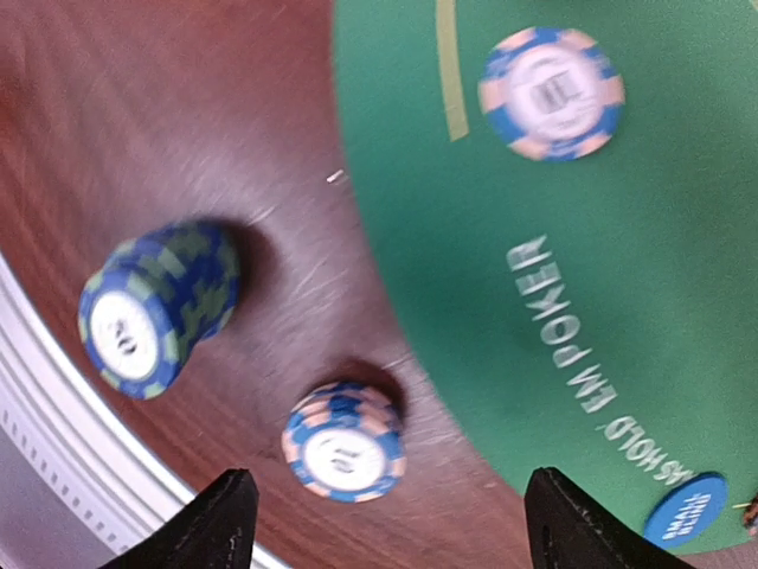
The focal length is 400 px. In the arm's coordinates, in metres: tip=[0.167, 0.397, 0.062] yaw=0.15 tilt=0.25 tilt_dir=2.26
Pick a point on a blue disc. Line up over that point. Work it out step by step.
Blue disc: pixel (693, 506)
Spot straight below the gripper: (406, 420)
Offset right in the picture ~ 0.141 m
Offset up in the picture ~ -0.065 m
Picture right, in the arm's axes = (cos(yaw), sin(yaw)) = (cos(0.15), sin(0.15)) = (0.989, 0.149)
Picture up, in the arm's axes = (-sin(yaw), cos(yaw)) = (-0.149, 0.989)
Move = offset right * picture right + offset up * picture up = 0.141 * (0.989, 0.149) + (-0.065) * (-0.149, 0.989) = (0.149, -0.043) m
Target = tip + move = (0.167, 0.397) + (0.149, -0.043) = (0.316, 0.354) m
Length of the move = sqrt(0.149**2 + (-0.043)**2) = 0.155 m
Already lined up (within 0.02 m)? 0.155 >= 0.02, so no
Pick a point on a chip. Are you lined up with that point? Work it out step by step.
Chip: pixel (551, 91)
Spot straight below the gripper: (406, 420)
Offset right in the picture ~ 0.042 m
Offset up in the picture ~ 0.104 m
Picture right, in the arm's axes = (cos(yaw), sin(yaw)) = (cos(0.15), sin(0.15)) = (0.989, 0.149)
Picture up, in the arm's axes = (-sin(yaw), cos(yaw)) = (-0.149, 0.989)
Move = offset right * picture right + offset up * picture up = 0.042 * (0.989, 0.149) + 0.104 * (-0.149, 0.989) = (0.026, 0.109) m
Target = tip + move = (0.167, 0.397) + (0.026, 0.109) = (0.193, 0.506) m
Length of the move = sqrt(0.026**2 + 0.109**2) = 0.112 m
Lined up (within 0.02 m)? 0.112 >= 0.02, so no
